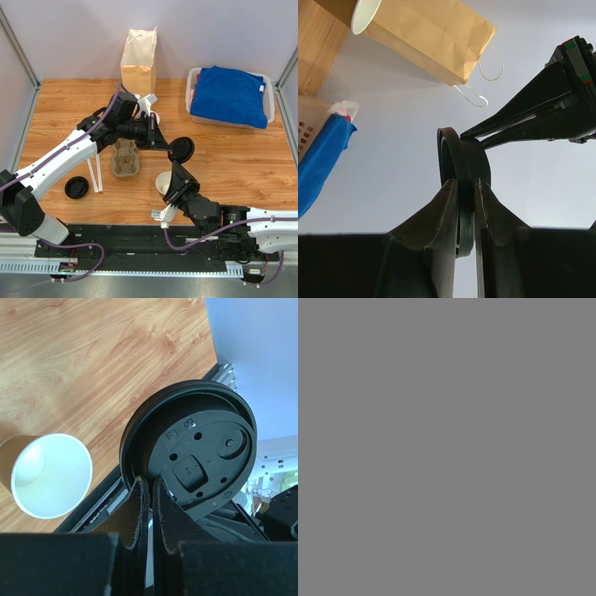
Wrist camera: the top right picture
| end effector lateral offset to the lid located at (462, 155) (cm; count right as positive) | -0.1 |
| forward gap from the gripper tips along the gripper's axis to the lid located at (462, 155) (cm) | 1.1 |
